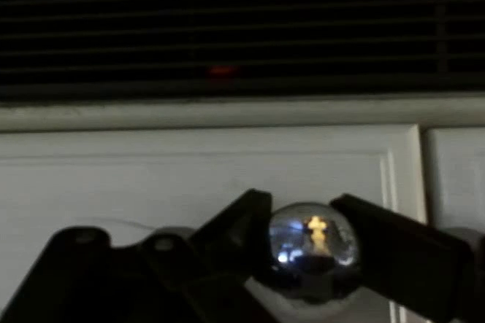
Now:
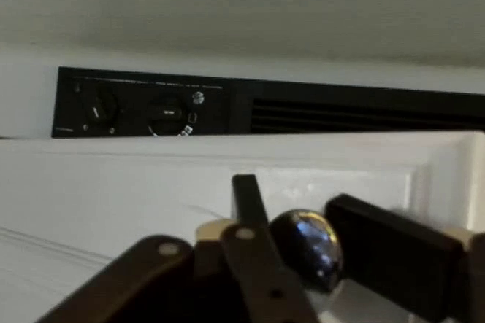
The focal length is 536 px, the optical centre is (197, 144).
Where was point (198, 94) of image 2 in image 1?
out of view
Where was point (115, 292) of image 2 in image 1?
on the gripper
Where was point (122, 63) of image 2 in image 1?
out of view
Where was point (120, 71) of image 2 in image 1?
out of view
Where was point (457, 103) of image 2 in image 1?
out of view
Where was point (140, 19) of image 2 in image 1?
out of view
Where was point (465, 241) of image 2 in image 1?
on the gripper
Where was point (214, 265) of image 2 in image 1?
on the gripper
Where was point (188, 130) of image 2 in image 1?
out of view
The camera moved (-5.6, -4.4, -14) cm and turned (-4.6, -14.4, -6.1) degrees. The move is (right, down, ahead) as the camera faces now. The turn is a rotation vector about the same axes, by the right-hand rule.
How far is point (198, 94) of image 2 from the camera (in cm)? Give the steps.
Same point in image 1: out of view, so can't triangulate
Depth by eye ≈ 34.3 cm
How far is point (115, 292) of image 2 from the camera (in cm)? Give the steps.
Same point in image 1: it moves with the camera, so can't triangulate
Depth by eye ≈ 10.4 cm
